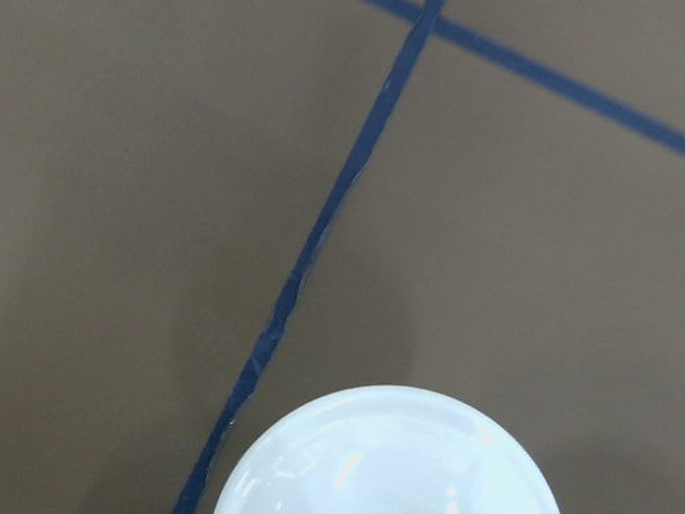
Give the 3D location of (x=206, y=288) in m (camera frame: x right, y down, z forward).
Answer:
(-0.063, 0.015, 0.275)

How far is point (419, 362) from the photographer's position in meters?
0.272

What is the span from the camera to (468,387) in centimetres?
27.1

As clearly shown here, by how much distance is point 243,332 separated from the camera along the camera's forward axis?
0.896ft

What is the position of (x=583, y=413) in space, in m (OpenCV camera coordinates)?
(0.111, 0.072, 0.270)

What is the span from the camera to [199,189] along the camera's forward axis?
279mm

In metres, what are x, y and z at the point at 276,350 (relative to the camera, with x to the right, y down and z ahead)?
(-0.030, 0.043, 0.273)

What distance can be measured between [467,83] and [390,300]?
10.9 centimetres

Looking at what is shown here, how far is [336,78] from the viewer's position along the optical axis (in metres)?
0.283

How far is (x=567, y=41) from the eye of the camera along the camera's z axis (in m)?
0.284

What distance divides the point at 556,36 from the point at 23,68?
0.254 m

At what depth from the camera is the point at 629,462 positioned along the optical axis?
0.268 metres

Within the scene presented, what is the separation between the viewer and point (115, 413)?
27.1cm

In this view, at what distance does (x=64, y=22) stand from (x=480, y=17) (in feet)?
0.650

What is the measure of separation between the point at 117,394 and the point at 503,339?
17.9 centimetres

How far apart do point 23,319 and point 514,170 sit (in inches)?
9.39

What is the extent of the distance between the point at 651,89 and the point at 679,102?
1.5 cm

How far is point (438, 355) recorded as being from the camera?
273 mm
